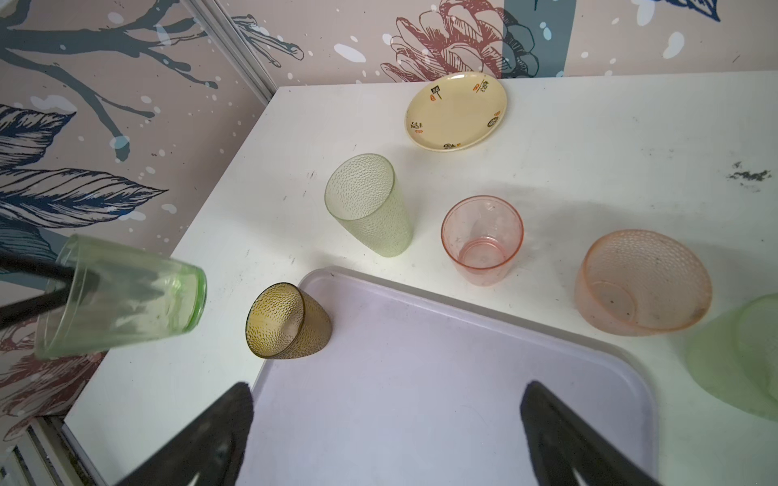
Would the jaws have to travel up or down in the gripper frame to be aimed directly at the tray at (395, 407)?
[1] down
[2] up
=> [1]
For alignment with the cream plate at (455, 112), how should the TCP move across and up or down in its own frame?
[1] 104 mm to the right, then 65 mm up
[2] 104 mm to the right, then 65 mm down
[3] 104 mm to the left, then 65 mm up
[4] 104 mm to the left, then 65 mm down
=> [1]
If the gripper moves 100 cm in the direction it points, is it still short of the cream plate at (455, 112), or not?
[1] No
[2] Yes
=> [1]
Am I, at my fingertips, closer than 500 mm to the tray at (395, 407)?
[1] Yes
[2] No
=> [1]
